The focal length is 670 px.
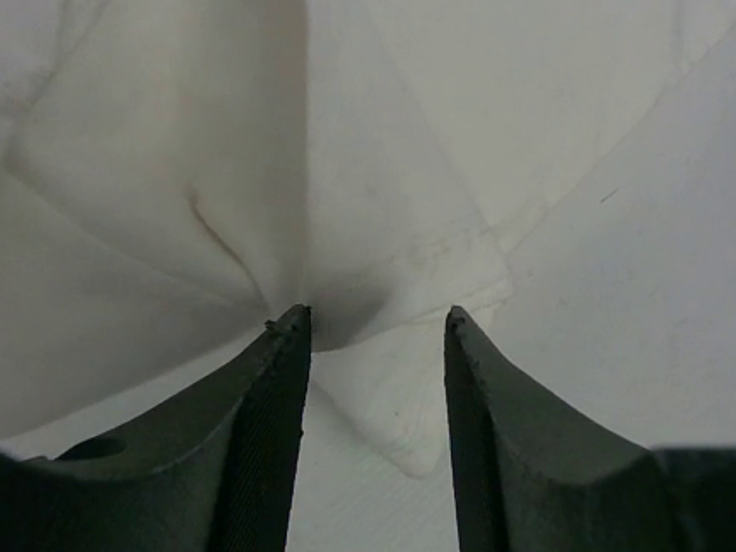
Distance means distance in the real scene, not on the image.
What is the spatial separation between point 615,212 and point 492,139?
7.8cm

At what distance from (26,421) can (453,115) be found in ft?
0.468

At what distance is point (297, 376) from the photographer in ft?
0.436

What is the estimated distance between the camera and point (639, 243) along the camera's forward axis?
0.278 meters

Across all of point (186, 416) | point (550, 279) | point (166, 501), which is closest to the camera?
point (166, 501)

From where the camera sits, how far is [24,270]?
0.502ft

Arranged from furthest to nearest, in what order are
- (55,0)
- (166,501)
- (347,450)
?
(347,450) → (55,0) → (166,501)

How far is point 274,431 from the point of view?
0.110 meters

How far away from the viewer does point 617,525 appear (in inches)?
1.68

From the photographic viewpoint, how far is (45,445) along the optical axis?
170mm

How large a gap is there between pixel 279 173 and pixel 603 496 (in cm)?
14.1

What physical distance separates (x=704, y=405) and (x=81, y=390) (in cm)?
31.6

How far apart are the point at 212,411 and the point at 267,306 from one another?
0.097 m

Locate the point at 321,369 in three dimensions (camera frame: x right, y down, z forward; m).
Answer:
(-0.013, 0.028, 0.201)

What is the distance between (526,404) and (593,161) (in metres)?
0.176

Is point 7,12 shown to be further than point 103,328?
No

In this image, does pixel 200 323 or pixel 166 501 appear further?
pixel 200 323

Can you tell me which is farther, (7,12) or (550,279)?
(550,279)

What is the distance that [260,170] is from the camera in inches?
6.75

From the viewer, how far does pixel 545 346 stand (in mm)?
265

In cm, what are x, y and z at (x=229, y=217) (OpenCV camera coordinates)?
(-3.5, -1.5, 17.2)

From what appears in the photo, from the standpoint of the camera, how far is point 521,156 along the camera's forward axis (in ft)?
0.738

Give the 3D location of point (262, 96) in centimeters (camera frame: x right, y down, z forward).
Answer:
(-2.6, -4.5, 16.5)
